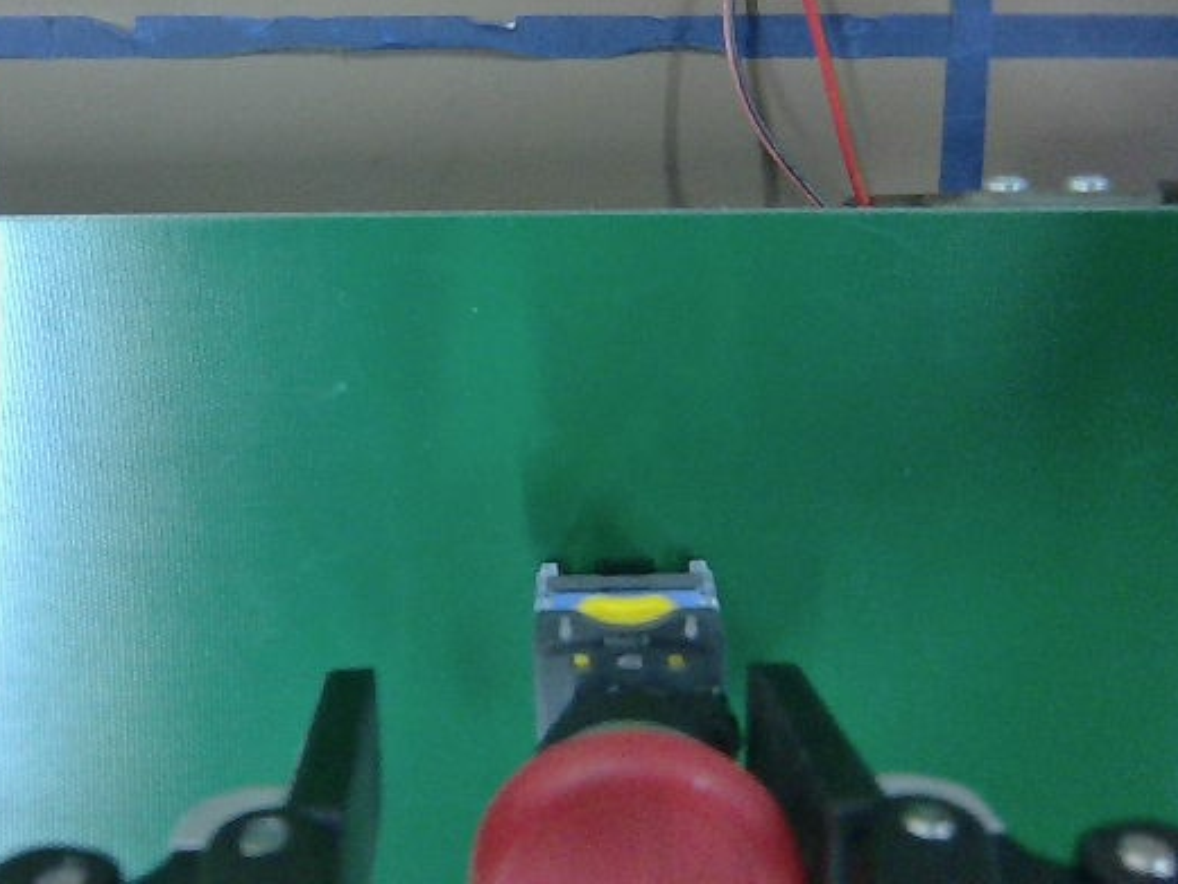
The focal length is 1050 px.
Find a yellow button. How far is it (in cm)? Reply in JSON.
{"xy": [620, 611], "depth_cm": 16.8}
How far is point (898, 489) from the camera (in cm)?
18.8
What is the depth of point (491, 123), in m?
0.248
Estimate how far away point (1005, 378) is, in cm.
18.5
